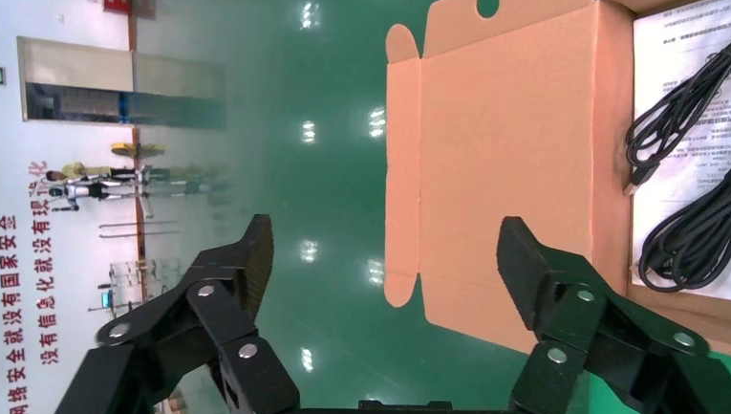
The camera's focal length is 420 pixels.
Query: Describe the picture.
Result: Two black gripper fingers reach over a shiny green floor beside an open cardboard box holding coiled black cables and printed paper, with a white wall bearing red Chinese characters in the background, seen sideways.
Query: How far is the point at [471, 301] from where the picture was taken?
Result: About 42.2 cm.
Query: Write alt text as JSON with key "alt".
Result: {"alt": "Black gripper fingers near an open cardboard box with coiled black cables, above a glossy green floor"}
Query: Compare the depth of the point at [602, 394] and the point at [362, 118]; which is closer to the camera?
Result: The point at [602, 394].
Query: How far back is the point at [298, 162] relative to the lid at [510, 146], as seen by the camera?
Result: About 35.7 cm.
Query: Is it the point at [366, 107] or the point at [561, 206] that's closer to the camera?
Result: The point at [561, 206].
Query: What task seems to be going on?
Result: A gripper seems to be handling an open cardboard box that has black cables in it.
